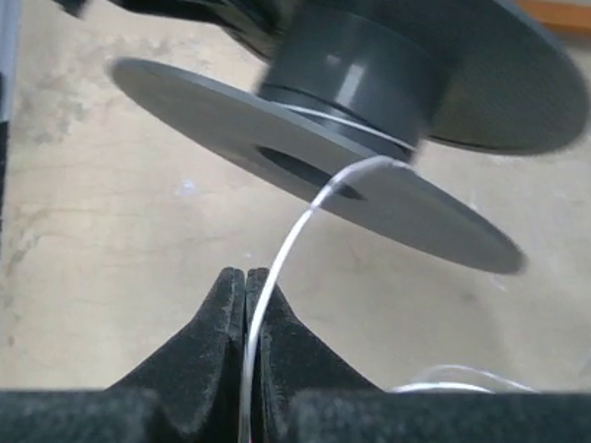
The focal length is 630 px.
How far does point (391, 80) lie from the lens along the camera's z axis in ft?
0.824

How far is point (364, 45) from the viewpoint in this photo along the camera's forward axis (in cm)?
25.1

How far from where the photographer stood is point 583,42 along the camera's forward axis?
0.466 m

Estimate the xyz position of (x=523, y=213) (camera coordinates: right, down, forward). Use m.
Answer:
(0.150, -0.005, 0.427)

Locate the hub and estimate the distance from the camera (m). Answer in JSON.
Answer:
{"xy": [358, 76], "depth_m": 0.250}

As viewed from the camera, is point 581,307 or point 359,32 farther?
point 581,307

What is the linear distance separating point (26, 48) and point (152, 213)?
270 millimetres

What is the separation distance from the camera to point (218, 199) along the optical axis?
0.495m

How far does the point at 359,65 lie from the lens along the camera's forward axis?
250 millimetres

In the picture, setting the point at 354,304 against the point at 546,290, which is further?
the point at 354,304

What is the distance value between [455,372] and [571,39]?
25.8 cm

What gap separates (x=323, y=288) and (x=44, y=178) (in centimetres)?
28.3

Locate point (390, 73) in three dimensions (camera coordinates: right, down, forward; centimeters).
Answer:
(3.7, -5.9, 25.1)

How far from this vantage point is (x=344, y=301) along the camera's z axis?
17.10 inches

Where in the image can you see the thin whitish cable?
[291, 236]

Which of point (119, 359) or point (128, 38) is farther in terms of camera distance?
point (128, 38)

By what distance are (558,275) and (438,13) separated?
9.37 inches

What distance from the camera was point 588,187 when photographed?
1.387ft

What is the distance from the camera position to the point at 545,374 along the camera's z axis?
384 mm
